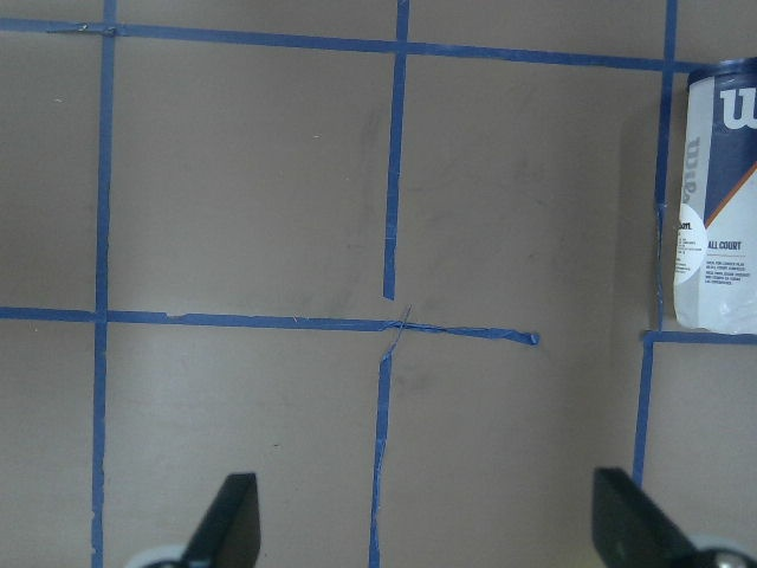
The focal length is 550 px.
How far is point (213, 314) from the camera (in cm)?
47.6
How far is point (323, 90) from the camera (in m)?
0.47
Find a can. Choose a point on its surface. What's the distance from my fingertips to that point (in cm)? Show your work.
Where the fingertips would meet: at (421, 482), depth ≈ 16.0 cm
Can: at (716, 253), depth ≈ 43.6 cm
Forward = object depth - fingertip depth = 43.6 - 16.0 = 27.6 cm
Right of the fingertips ≈ 25.4 cm
Down from the fingertips ≈ -8.2 cm
Distance = √(forward² + right² + down²) = √(27.6² + 25.4² + (-8.2)²) = 38.4 cm
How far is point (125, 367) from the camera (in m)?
0.48
